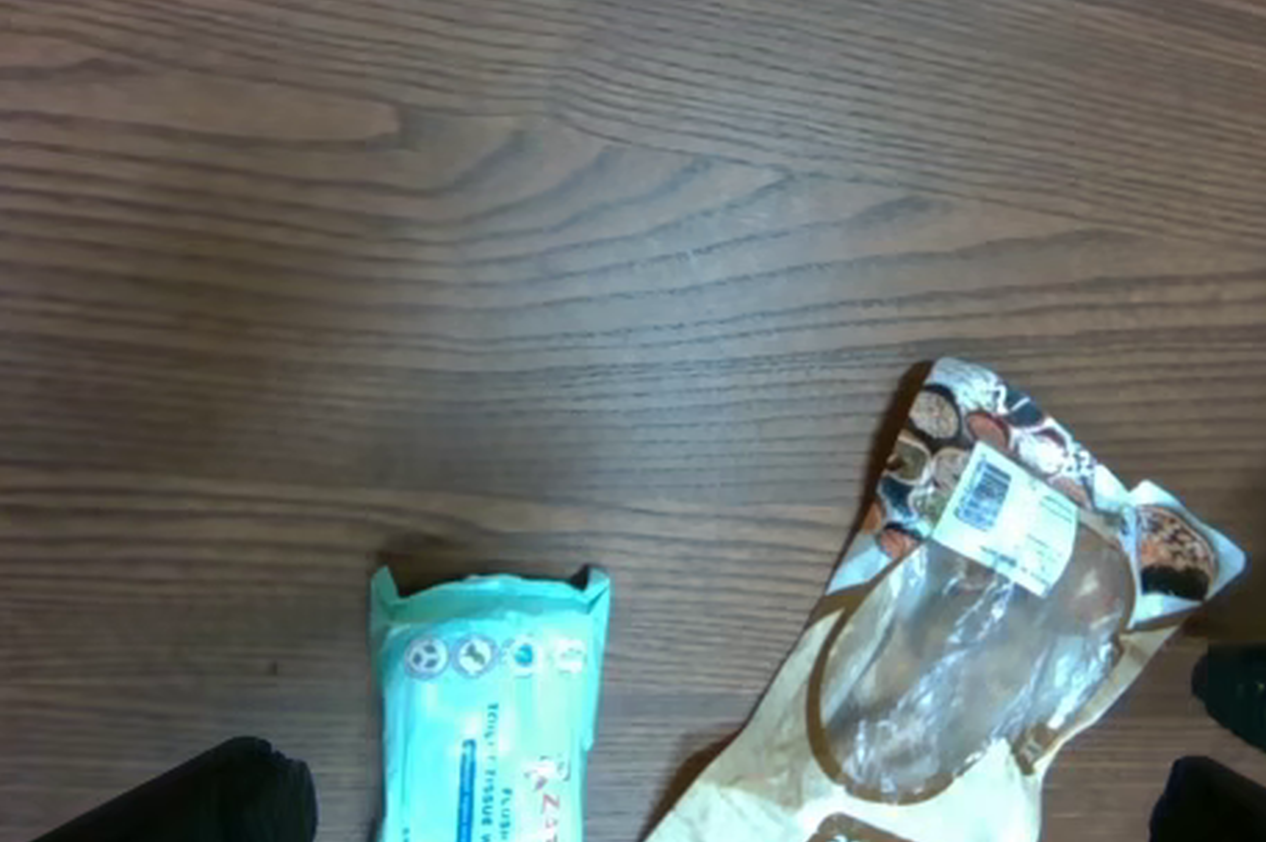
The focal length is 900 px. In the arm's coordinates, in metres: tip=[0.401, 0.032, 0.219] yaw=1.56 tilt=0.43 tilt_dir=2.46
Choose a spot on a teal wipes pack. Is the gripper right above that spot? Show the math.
Teal wipes pack: at (483, 643)
Spot straight below the gripper: (544, 493)
Gap right in the image ≈ -0.023 m
Gap up in the image ≈ -0.046 m
Image right, in the arm's axes = (cos(yaw), sin(yaw)) = (cos(1.56), sin(1.56)) = (0.011, 1.000)
Image up, in the arm's axes = (-sin(yaw), cos(yaw)) = (-1.000, 0.011)
Move = gap right × image right + gap up × image up = -0.023 × (0.011, 1.000) + (-0.046) × (-1.000, 0.011) = (0.046, -0.024) m
Goal = tip + move = (0.401, 0.032) + (0.046, -0.024) = (0.447, 0.008) m
Distance to move = √(0.046² + (-0.024)²) = 0.052 m
Lined up (within 0.02 m)? 0.052 ≥ 0.02, so no
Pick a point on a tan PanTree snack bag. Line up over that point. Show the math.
Tan PanTree snack bag: at (846, 835)
Spot straight below the gripper: (544, 493)
Gap right in the image ≈ 0.104 m
Gap up in the image ≈ -0.127 m
Image right, in the arm's axes = (cos(yaw), sin(yaw)) = (cos(1.56), sin(1.56)) = (0.011, 1.000)
Image up, in the arm's axes = (-sin(yaw), cos(yaw)) = (-1.000, 0.011)
Move = gap right × image right + gap up × image up = 0.104 × (0.011, 1.000) + (-0.127) × (-1.000, 0.011) = (0.128, 0.103) m
Goal = tip + move = (0.401, 0.032) + (0.128, 0.103) = (0.529, 0.135) m
Distance to move = √(0.128² + 0.103²) = 0.164 m
Already lined up (within 0.02 m)? 0.164 ≥ 0.02, so no
